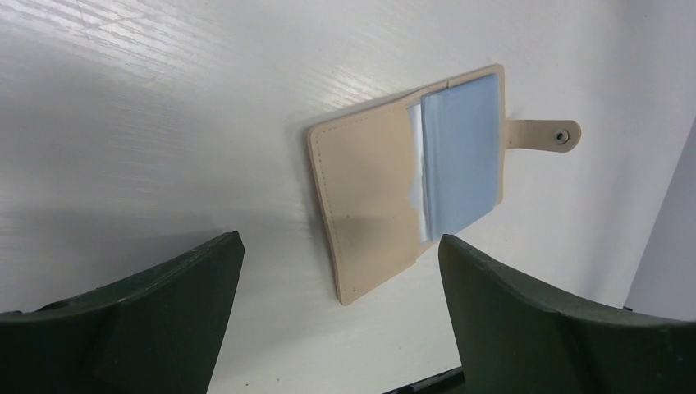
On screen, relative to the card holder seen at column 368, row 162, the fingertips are lower.
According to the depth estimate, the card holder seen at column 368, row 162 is 190 millimeters from the camera.
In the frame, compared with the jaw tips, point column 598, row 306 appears lower.
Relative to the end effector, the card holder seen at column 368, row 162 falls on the right.
